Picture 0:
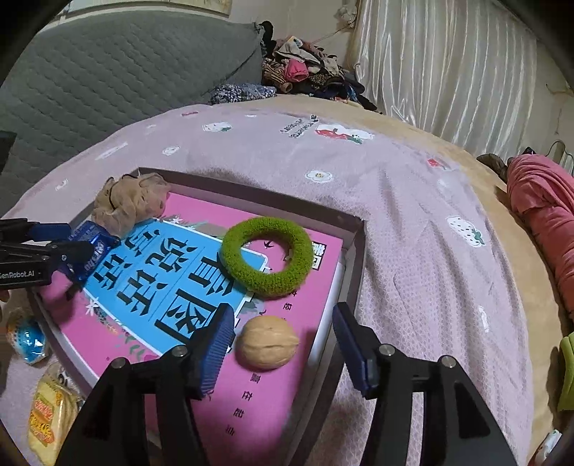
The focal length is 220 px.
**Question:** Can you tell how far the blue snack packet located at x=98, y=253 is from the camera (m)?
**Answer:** 0.163 m

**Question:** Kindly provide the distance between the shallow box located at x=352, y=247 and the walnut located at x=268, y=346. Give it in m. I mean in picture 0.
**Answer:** 0.119 m

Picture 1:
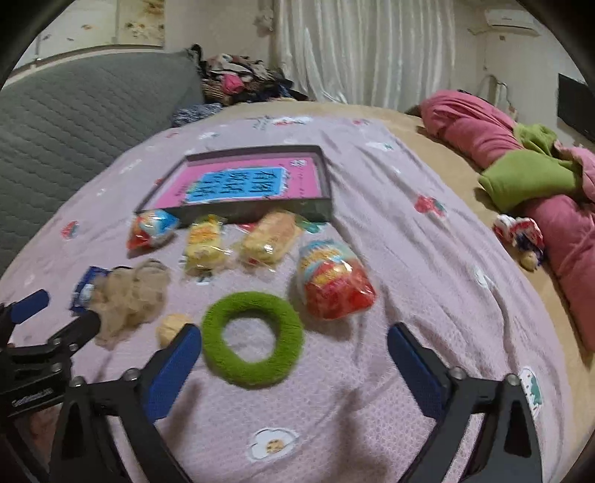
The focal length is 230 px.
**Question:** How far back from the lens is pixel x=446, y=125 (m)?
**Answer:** 0.614 m

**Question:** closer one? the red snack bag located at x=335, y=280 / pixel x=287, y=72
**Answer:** the red snack bag located at x=335, y=280

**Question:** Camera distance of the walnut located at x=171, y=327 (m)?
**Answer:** 0.153 m

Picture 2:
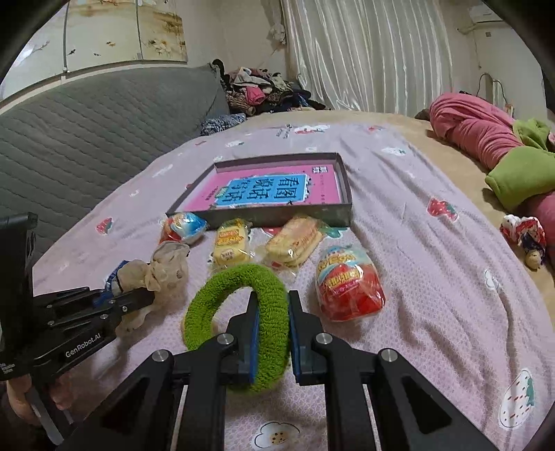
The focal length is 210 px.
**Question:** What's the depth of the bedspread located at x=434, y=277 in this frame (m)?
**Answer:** 0.179 m

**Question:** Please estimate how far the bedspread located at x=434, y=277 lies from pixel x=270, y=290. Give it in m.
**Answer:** 0.185 m

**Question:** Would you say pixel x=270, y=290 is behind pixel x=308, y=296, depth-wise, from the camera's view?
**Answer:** no

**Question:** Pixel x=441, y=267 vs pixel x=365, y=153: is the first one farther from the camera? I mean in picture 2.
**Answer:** no

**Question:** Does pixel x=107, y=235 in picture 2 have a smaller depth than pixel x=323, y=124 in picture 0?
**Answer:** yes

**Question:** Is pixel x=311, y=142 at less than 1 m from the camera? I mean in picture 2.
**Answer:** yes

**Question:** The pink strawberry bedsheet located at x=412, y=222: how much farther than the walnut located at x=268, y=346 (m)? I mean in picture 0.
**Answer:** 0.123 m

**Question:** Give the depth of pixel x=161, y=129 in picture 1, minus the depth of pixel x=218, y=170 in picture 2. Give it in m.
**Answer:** 0.424 m

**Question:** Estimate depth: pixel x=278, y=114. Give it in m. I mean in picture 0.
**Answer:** 0.559 m

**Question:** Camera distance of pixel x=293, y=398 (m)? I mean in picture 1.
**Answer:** 0.137 m

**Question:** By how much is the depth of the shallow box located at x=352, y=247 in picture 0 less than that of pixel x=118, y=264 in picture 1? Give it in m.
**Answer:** 0.052 m

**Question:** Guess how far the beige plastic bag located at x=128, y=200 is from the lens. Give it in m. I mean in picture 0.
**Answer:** 0.184 m

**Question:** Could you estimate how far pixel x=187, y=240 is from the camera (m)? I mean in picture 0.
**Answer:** 0.199 m

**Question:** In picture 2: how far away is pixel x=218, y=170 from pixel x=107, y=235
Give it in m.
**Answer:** 0.319 m

